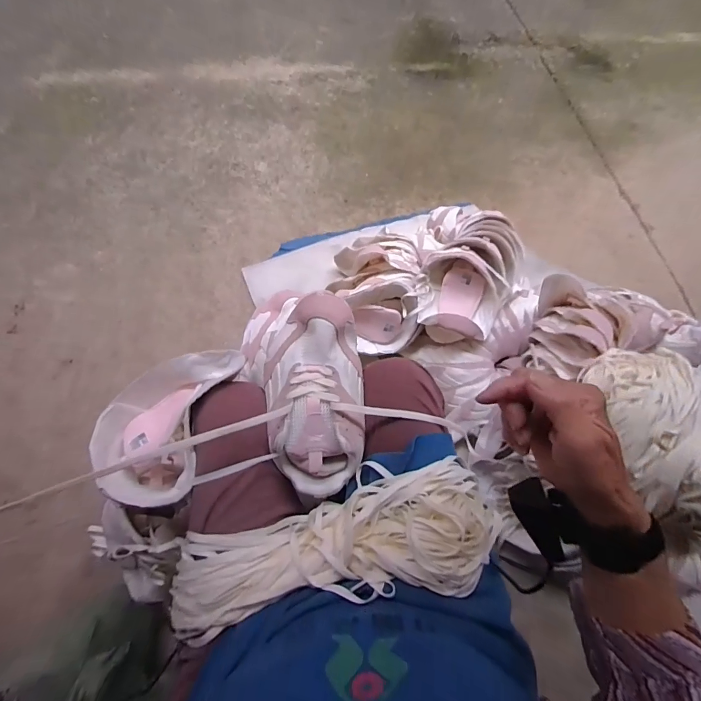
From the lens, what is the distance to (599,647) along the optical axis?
306mm

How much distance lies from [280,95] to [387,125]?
445mm

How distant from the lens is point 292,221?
3.849 ft

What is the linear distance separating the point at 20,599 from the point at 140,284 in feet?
2.584

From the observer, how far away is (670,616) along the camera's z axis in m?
0.276

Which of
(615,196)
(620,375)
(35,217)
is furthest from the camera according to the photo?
(615,196)

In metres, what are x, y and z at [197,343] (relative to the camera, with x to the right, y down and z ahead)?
(-0.413, -0.018, 0.999)

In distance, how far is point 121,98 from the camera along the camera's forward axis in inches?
59.21

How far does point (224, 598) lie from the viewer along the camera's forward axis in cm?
39.4

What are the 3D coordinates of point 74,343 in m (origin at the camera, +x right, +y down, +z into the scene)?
(-0.737, -0.018, 0.981)

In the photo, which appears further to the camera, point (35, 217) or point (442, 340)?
point (35, 217)

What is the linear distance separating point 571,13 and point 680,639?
8.676ft

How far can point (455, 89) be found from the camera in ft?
5.156

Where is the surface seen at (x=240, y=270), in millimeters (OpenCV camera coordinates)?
(-321, -232, 1087)

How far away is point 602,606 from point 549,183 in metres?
1.353

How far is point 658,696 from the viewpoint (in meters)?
0.275

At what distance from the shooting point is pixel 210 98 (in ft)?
4.688

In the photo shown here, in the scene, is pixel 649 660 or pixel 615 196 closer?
pixel 649 660

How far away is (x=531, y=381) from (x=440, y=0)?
2.427 metres

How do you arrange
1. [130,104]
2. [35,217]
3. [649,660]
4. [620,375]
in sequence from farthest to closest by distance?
[130,104], [35,217], [620,375], [649,660]

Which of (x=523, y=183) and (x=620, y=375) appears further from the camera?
(x=523, y=183)

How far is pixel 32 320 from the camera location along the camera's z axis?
0.993 m

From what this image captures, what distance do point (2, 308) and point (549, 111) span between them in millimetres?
2020
